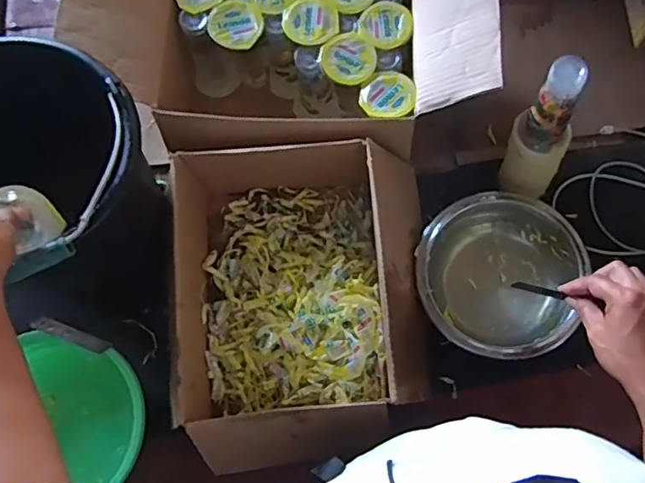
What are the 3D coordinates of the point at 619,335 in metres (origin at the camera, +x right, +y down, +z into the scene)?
(0.265, 0.083, 0.455)

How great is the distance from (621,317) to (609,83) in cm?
53.1

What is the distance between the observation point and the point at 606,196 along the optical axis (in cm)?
78.3

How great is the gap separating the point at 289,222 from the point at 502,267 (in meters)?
0.310

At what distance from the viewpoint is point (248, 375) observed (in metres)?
0.721

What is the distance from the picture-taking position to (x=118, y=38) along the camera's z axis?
0.761m

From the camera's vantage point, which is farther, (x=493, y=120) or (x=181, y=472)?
(x=493, y=120)

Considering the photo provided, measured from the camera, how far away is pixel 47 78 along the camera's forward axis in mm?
649

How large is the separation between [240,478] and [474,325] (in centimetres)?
39.4

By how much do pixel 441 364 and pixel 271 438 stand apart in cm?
24.8

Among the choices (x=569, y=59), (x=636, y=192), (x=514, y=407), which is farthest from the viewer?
(x=636, y=192)

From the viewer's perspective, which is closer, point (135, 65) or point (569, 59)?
point (569, 59)

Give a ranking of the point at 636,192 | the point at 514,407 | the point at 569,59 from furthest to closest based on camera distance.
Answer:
the point at 636,192, the point at 514,407, the point at 569,59

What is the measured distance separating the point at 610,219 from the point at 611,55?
10.73 inches

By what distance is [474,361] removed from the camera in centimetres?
72.1

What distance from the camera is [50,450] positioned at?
41.0 cm

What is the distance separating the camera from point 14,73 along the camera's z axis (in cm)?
63.5

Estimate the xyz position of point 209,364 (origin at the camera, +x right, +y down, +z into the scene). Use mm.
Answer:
(-148, 166, 737)

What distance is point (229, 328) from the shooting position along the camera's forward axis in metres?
0.752

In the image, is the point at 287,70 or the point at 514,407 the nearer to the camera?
the point at 514,407

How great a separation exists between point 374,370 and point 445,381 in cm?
10.6

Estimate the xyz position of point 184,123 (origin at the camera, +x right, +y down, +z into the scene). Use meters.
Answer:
(-0.172, -0.147, 0.756)

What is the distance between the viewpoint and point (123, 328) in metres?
0.795
